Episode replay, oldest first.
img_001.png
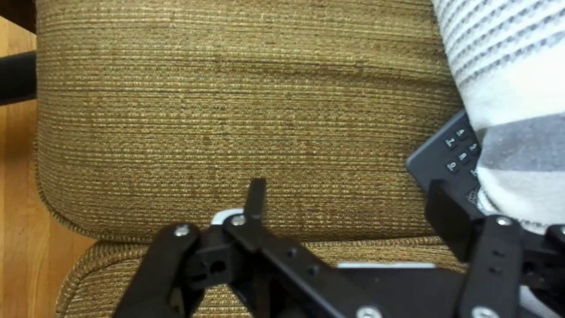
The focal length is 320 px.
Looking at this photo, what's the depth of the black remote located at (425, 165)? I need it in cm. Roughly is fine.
The black remote located at (425, 165) lies at roughly 22 centimetres from the camera.
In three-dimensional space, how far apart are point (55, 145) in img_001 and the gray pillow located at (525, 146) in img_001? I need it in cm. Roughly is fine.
In the real scene, point (55, 145) in img_001 and the gray pillow located at (525, 146) in img_001 are separated by 29 centimetres, point to point.
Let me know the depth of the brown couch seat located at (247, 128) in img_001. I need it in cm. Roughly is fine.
From the look of it, the brown couch seat located at (247, 128) in img_001 is 22 centimetres from the camera.
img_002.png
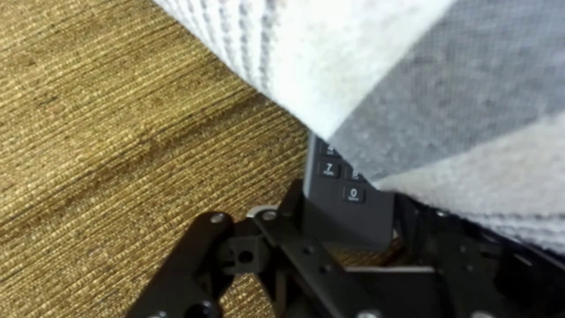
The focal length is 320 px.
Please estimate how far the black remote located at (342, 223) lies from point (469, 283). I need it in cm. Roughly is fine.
The actual distance between the black remote located at (342, 223) and point (469, 283) is close to 7 centimetres.
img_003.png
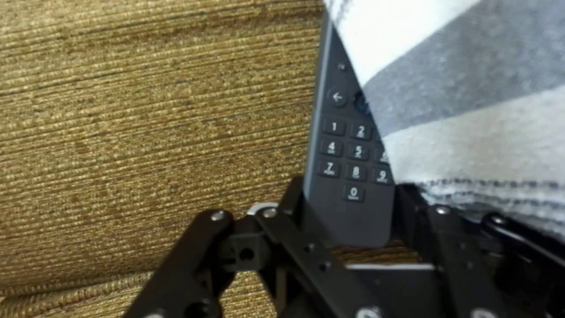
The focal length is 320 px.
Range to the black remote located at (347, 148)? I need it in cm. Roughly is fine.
From the look of it, the black remote located at (347, 148) is 14 centimetres from the camera.
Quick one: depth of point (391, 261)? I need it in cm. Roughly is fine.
From the lens, point (391, 261) is about 18 centimetres away.
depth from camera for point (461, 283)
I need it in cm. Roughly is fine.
The depth at point (461, 283) is 8 centimetres.
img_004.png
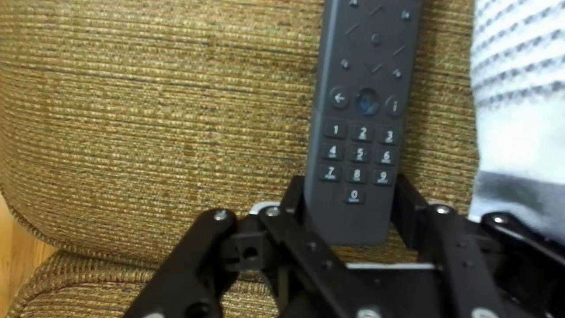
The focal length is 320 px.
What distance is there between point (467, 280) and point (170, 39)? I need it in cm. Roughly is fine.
Taking depth into account, point (467, 280) and point (170, 39) are 16 centimetres apart.
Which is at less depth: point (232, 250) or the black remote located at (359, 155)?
Of the two, point (232, 250) and the black remote located at (359, 155), the one nearest the camera is point (232, 250).
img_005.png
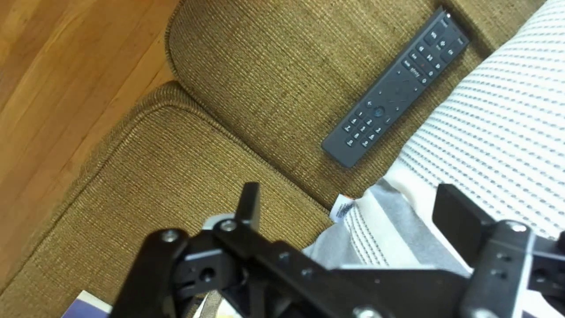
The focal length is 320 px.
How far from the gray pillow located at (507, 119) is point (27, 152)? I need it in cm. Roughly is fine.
The Euclidean distance from point (27, 152) to the gray pillow located at (507, 119) measures 110 centimetres.
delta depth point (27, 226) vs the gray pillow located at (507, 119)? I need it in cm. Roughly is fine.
How much farther point (27, 226) is than the gray pillow located at (507, 119) from the camera: 71 centimetres.
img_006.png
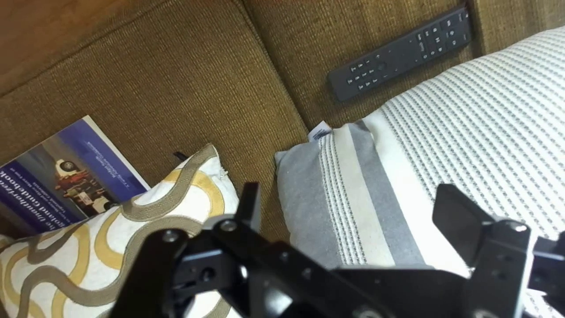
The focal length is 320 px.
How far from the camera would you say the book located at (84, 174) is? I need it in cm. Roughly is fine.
The camera's distance to the book located at (84, 174) comes out to 50 centimetres.
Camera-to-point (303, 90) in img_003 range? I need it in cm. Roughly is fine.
In camera coordinates, point (303, 90) in img_003 has a depth of 17 centimetres.
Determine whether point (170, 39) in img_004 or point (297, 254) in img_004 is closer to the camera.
The nearer to the camera, of point (170, 39) in img_004 and point (297, 254) in img_004, is point (297, 254) in img_004.
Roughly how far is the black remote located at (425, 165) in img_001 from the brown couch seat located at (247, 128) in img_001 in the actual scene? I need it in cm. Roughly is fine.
The Euclidean distance from the black remote located at (425, 165) in img_001 to the brown couch seat located at (247, 128) in img_001 measures 12 centimetres.
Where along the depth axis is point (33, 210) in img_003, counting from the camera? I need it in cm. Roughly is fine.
Looking through the camera, point (33, 210) in img_003 is about 17 centimetres away.
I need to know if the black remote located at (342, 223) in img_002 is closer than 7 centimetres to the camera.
No.
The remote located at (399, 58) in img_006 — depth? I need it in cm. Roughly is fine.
The depth at the remote located at (399, 58) in img_006 is 40 centimetres.
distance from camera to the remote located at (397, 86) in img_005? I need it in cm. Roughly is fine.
Looking through the camera, the remote located at (397, 86) in img_005 is about 32 centimetres away.
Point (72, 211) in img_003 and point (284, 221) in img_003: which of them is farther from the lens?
Given point (72, 211) in img_003 and point (284, 221) in img_003, the farther one from the lens is point (72, 211) in img_003.
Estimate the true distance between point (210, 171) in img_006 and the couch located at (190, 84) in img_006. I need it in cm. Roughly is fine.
The direct distance between point (210, 171) in img_006 and the couch located at (190, 84) in img_006 works out to 12 centimetres.
